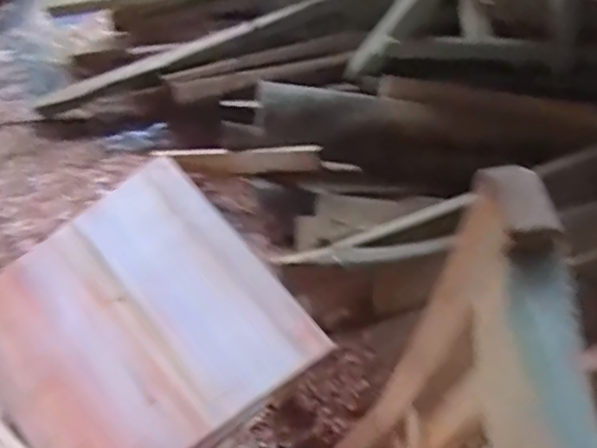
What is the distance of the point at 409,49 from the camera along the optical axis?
1496 mm

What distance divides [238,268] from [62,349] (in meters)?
0.28

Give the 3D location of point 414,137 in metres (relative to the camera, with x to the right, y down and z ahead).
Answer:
(0.269, -0.201, 1.458)

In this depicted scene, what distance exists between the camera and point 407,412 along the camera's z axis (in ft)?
2.66

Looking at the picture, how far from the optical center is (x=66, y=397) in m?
0.89

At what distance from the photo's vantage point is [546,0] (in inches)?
57.57

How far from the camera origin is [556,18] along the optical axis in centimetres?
149.5

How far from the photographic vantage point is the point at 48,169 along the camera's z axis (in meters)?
1.58

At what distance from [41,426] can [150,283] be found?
9.69 inches

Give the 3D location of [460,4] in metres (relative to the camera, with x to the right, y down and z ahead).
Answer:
(0.389, -0.526, 1.514)

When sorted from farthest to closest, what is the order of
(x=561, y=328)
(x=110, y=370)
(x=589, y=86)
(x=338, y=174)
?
(x=589, y=86)
(x=338, y=174)
(x=110, y=370)
(x=561, y=328)

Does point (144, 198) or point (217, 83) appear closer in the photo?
point (144, 198)

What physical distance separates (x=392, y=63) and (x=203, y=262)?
2.500 feet

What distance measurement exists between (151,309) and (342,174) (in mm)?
649

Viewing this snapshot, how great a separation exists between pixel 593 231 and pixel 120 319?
104.8cm

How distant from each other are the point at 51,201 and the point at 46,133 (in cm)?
22.2

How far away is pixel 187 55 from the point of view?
62.85 inches

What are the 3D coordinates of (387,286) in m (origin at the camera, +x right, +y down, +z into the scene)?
(0.187, 0.132, 1.329)

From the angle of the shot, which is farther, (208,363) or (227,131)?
(227,131)

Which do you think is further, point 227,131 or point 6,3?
point 6,3

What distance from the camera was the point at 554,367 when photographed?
360 millimetres

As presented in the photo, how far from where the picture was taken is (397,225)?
1.36 m

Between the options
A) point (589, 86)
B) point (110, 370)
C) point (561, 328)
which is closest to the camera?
point (561, 328)
